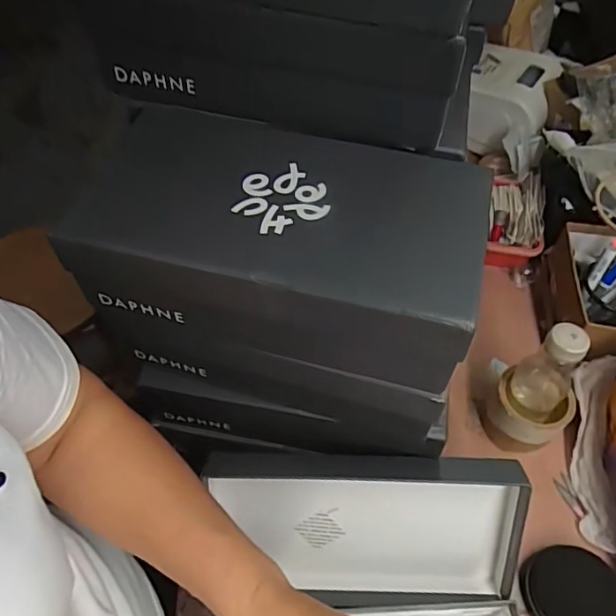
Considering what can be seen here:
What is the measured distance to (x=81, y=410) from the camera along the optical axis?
371 millimetres

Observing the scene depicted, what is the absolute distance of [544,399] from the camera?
0.626m

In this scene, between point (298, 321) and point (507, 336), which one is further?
point (507, 336)

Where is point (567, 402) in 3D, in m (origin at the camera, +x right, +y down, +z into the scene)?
(0.300, 0.110, 0.626)

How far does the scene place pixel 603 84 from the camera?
35.46 inches

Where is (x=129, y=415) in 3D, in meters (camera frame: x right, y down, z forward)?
(-0.131, 0.079, 0.396)

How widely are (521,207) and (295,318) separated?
2.052 ft

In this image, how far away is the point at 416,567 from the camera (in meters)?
0.574

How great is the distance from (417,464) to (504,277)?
1.401 feet

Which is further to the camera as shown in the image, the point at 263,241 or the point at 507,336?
the point at 507,336

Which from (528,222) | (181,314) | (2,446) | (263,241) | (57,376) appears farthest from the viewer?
(528,222)

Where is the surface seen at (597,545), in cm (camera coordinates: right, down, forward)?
(32.0, 26.3, 59.7)

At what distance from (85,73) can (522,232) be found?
65.9 cm

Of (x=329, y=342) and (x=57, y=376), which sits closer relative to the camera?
(x=57, y=376)

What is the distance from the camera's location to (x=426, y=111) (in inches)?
16.55

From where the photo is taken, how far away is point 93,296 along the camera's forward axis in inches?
16.97

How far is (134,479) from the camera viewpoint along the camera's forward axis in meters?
0.361

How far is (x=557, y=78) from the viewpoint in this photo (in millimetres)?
960

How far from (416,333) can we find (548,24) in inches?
43.20

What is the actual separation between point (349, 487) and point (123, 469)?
0.832 ft

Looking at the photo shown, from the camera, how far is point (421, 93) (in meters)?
0.395

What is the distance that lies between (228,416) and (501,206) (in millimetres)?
592

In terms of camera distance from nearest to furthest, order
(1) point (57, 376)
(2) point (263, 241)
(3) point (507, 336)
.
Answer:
(1) point (57, 376) < (2) point (263, 241) < (3) point (507, 336)
